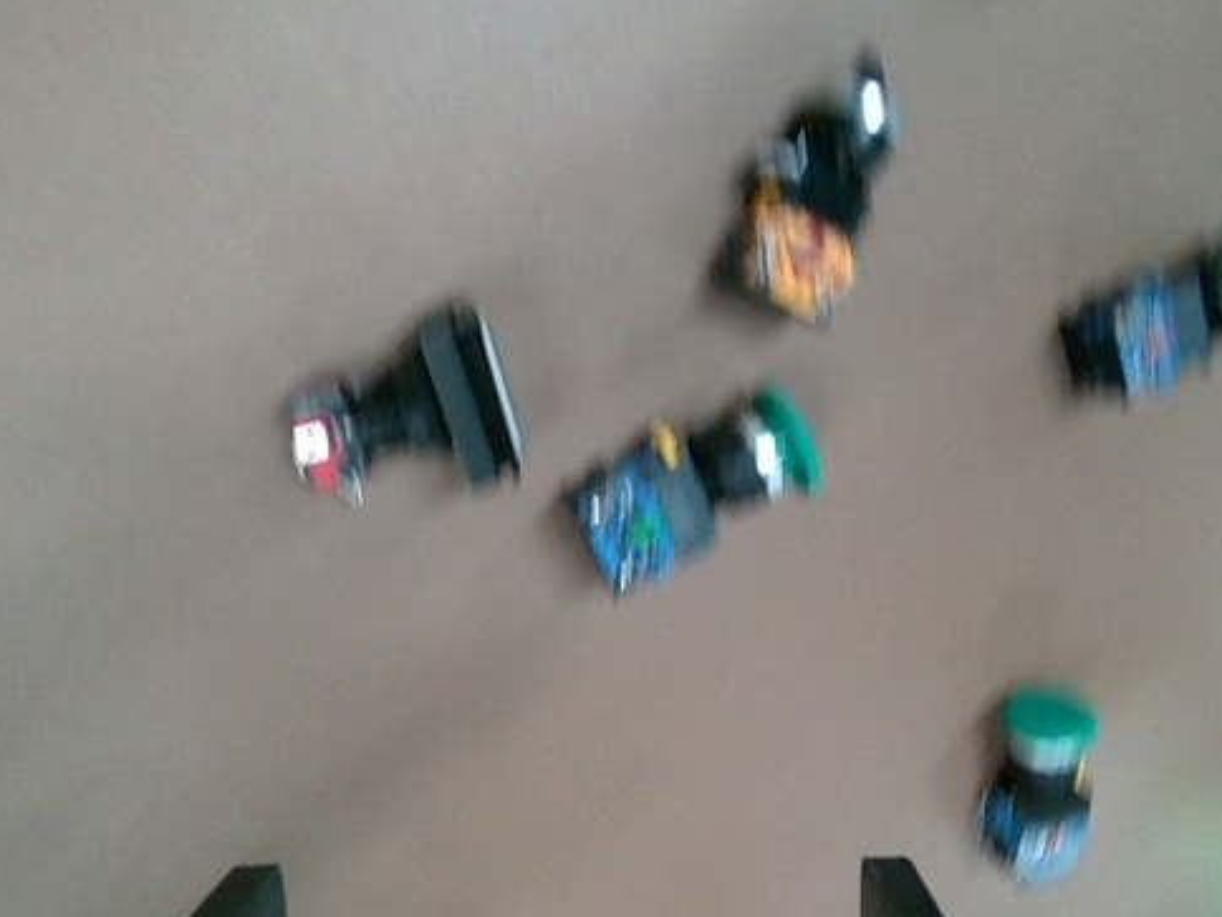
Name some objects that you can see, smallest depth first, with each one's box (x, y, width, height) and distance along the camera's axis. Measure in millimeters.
1. small robot with green wheel: [563, 387, 258, 209], 303 mm
2. small robot with green wheel: [977, 685, 121, 199], 405 mm

